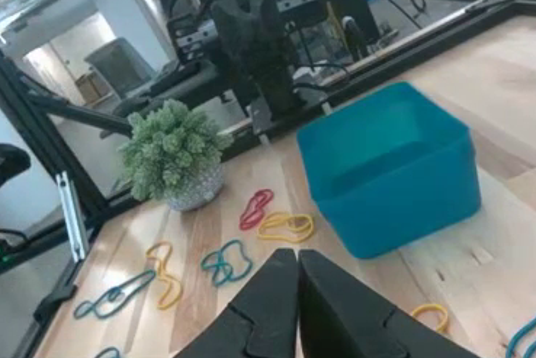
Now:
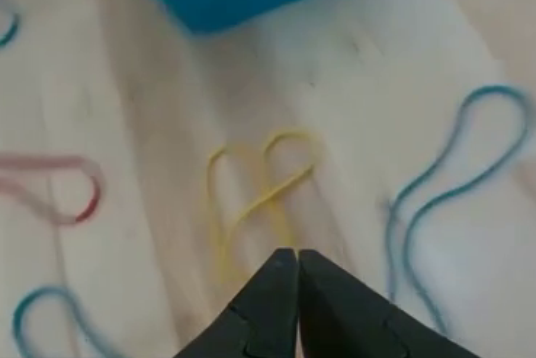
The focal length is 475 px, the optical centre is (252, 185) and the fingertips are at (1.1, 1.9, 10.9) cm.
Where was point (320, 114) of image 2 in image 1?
[449, 295]
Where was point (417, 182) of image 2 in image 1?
[529, 330]
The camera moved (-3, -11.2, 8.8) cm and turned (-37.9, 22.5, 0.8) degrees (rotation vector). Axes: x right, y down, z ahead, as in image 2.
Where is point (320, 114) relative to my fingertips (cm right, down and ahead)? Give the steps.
Same point in image 1: (449, 295)
Lens distortion: small
With the camera's turn undone = (449, 295) rotated by (37.9, -22.5, -0.8) degrees = (252, -37)
Parallax in y = -37 - 114 = -151 px
Pixels from centre = -37 - 185 = -222 px
Depth = (focal length * move down - pixels from centre * move ahead) / parallax = (475 * (-11.2) - (-222) * 8.8) / (-151) = (-5320 - (-1953.6)) / (-151) = -3366.4 / (-151) = 22.3 cm
Right of the camera = (x - centre x) * depth / focal length = (320 - 252) * 22.3 / 475 = 3.2 cm
Down from the camera = (y - centre y) * depth / focal length = (114 - 185) * 22.3 / 475 = -3.3 cm
From the fingertips = (right, down, depth) - fingertips = (3.2, -3.3, 22.3) - (1.1, 1.9, 10.9) = (2.1, -5.2, 11.4) cm
Is that point where the fingertips would close? no
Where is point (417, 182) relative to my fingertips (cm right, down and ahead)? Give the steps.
Same point in image 1: (529, 330)
Lens distortion: small
With the camera's turn undone = (529, 330) rotated by (37.9, -22.5, -0.8) degrees = (315, -1)
Parallax in y = -1 - 182 = -183 px
Pixels from centre = -1 - 185 = -186 px
Depth = (focal length * move down - pixels from centre * move ahead) / parallax = (475 * (-11.2) - (-186) * 8.8) / (-183) = (-5320 - (-1636.8)) / (-183) = -3683.2 / (-183) = 20.1 cm
Right of the camera = (x - centre x) * depth / focal length = (417 - 252) * 20.1 / 475 = 7.0 cm
Down from the camera = (y - centre y) * depth / focal length = (182 - 185) * 20.1 / 475 = -0.1 cm
From the fingertips = (right, down, depth) - fingertips = (7.0, -0.1, 20.1) - (1.1, 1.9, 10.9) = (5.9, -2.0, 9.2) cm
Is that point where the fingertips would close? no
